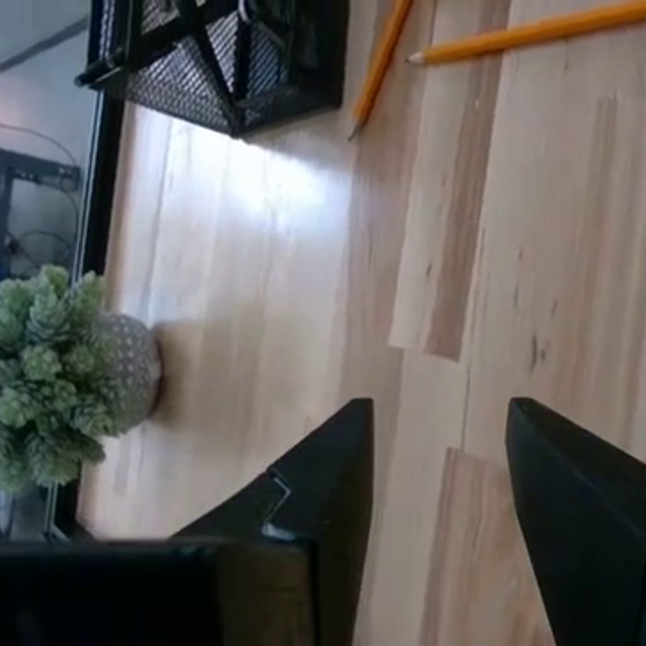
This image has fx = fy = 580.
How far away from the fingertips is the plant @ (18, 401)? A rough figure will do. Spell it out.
Thirty-four centimetres

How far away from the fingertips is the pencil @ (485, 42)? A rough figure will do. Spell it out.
Twenty-one centimetres

